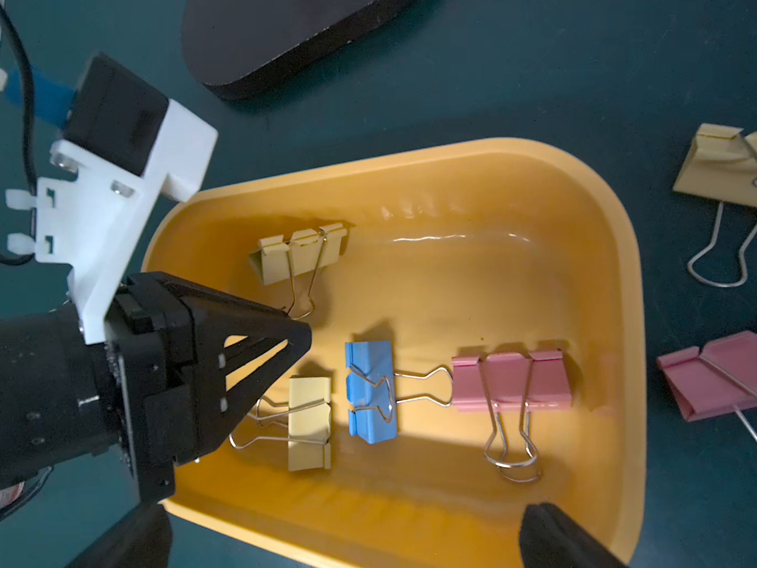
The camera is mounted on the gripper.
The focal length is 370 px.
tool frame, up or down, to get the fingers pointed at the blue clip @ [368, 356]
Move down.
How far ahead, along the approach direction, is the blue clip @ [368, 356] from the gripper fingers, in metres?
0.118 metres along the approach axis.
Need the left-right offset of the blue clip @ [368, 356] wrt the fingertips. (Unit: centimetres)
I'd say 1.9 centimetres right.
